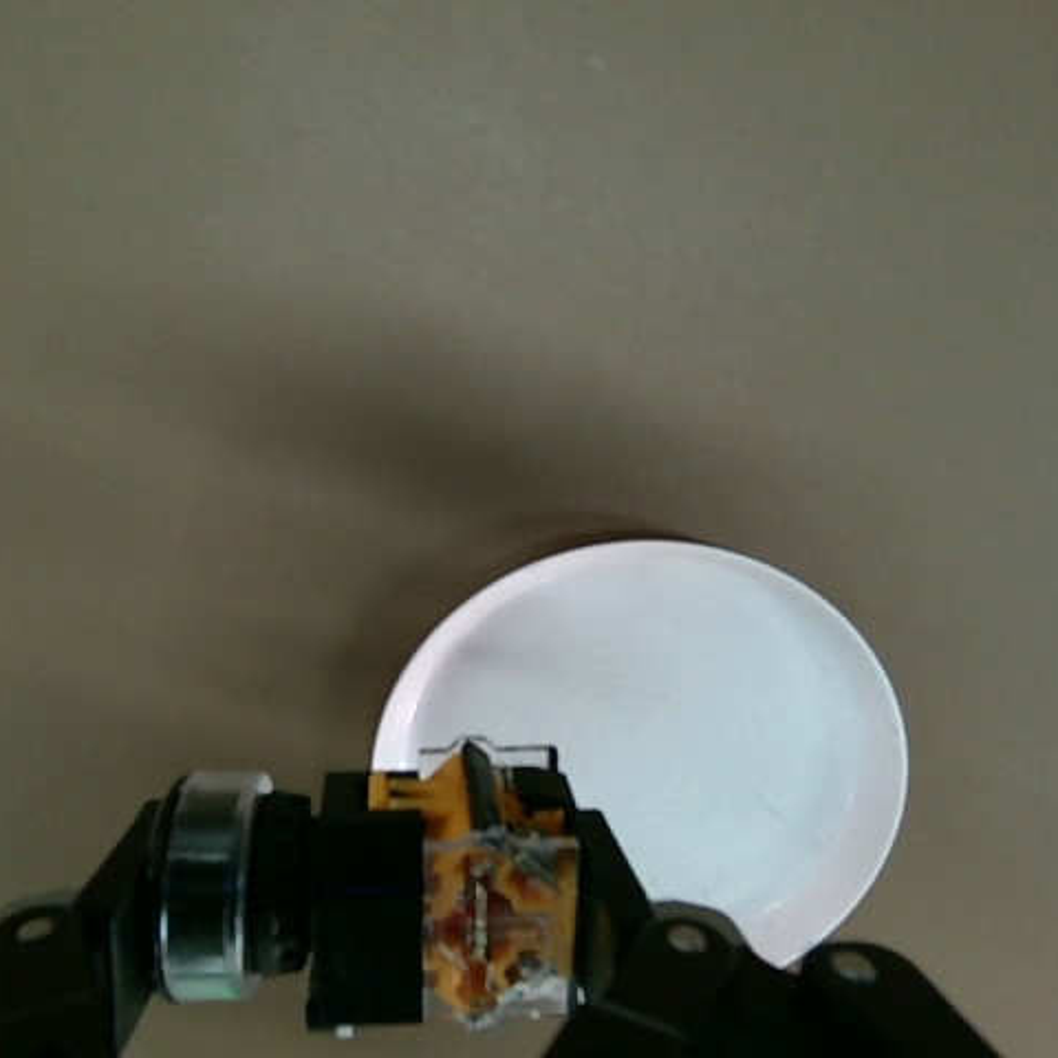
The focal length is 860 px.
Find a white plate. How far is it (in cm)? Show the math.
Pixel: (715, 706)
Edges: (456, 611), (896, 826)
Size in the image = sqrt((896 - 456)**2 + (826 - 611)**2) = 490 px
Actual size ~ 17.4 cm
Distance = focal length * actual size / size in the image = 860 * 17.4 / 490 = 30.5 cm
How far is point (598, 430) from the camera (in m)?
0.285
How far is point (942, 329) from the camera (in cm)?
27.1
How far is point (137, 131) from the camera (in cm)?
26.6
